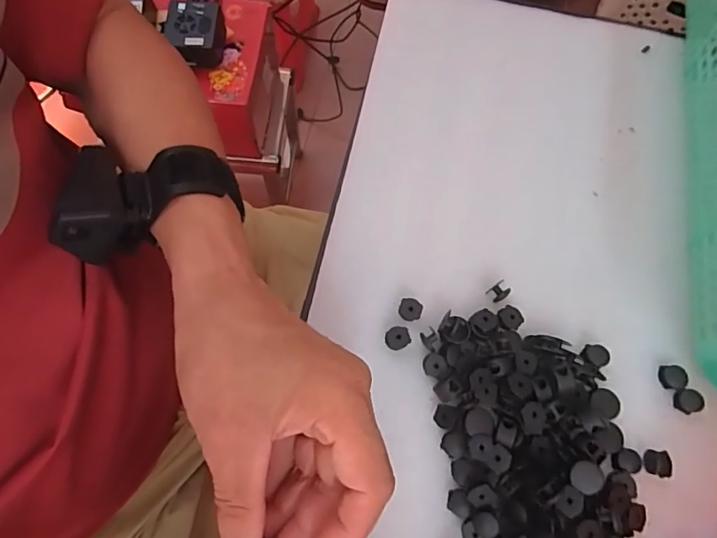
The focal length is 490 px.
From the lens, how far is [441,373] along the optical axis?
291 mm

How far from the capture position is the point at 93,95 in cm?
29.2

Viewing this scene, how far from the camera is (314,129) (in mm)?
1173

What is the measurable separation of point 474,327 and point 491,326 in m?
0.010

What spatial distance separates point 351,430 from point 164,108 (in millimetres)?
213

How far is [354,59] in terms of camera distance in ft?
4.066

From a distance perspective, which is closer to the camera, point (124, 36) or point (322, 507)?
point (322, 507)

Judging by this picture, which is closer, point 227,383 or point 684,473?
point 227,383

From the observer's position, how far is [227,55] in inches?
27.70

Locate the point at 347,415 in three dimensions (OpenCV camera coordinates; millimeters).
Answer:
(-5, 58, 203)

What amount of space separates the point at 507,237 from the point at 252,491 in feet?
0.715

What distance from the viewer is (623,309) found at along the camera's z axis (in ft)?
1.037

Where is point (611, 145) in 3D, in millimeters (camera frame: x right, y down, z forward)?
(180, -89, 355)

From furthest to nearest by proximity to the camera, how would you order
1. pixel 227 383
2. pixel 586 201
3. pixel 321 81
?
1. pixel 321 81
2. pixel 586 201
3. pixel 227 383

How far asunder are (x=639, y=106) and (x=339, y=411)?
31.7 cm

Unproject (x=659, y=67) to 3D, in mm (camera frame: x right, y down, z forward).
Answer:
(225, -151, 371)

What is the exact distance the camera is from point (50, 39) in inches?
11.01

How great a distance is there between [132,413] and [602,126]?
390mm

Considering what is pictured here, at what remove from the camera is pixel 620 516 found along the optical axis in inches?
10.72

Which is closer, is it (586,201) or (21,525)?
(21,525)

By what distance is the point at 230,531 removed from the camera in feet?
0.687

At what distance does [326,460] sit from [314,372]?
4.8 centimetres

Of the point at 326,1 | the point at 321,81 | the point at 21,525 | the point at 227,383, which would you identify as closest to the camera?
the point at 227,383
